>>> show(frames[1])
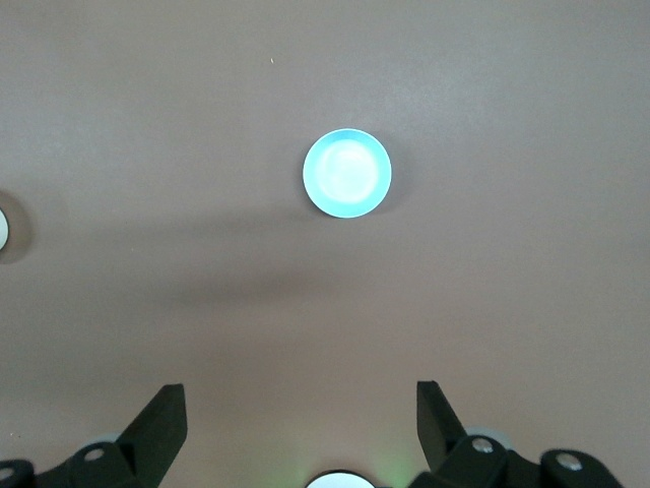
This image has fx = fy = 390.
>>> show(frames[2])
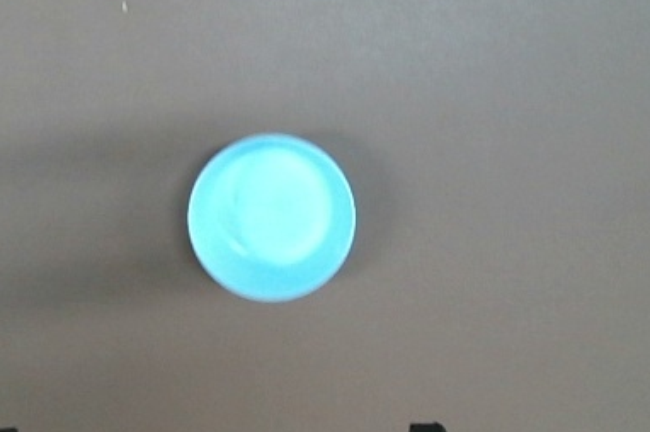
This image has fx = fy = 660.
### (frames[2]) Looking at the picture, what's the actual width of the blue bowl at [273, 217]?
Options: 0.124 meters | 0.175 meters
0.124 meters

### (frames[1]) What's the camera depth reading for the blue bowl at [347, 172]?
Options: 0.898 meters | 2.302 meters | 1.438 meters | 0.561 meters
0.561 meters

